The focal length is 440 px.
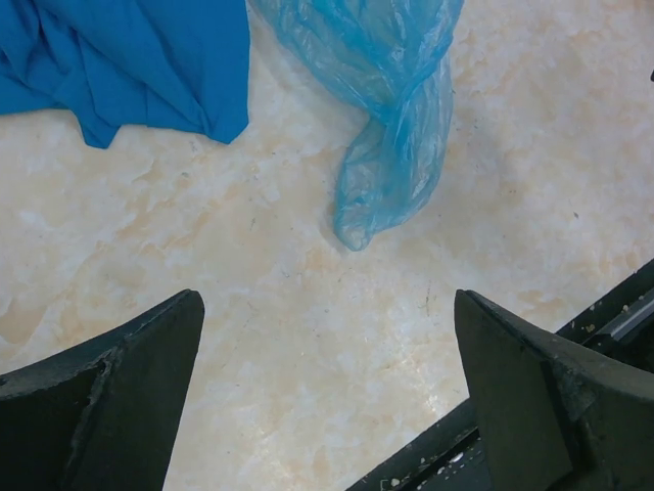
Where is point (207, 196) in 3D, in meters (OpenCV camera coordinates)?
(-0.100, -0.041, 0.372)

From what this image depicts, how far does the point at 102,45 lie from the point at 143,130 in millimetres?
73

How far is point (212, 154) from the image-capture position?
1.243 ft

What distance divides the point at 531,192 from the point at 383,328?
8.47 inches

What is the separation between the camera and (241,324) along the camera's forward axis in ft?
1.188

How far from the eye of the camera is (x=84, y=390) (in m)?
0.079

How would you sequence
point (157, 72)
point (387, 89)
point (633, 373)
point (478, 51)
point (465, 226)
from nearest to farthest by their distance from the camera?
point (633, 373)
point (157, 72)
point (387, 89)
point (465, 226)
point (478, 51)

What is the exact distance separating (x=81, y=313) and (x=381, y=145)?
28.0cm

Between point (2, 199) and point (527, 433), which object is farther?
point (2, 199)

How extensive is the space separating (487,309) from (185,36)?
315 millimetres

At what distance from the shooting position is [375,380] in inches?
15.02

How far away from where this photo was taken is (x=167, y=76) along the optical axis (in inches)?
12.77

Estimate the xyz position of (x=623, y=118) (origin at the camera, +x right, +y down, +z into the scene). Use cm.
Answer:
(34.1, -14.6, 50.2)

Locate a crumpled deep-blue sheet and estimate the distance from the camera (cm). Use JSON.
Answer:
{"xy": [106, 61], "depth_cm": 33.0}

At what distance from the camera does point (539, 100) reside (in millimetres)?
476

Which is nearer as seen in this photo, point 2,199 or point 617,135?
point 2,199

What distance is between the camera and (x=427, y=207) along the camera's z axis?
421 millimetres

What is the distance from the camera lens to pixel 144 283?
34.9 centimetres
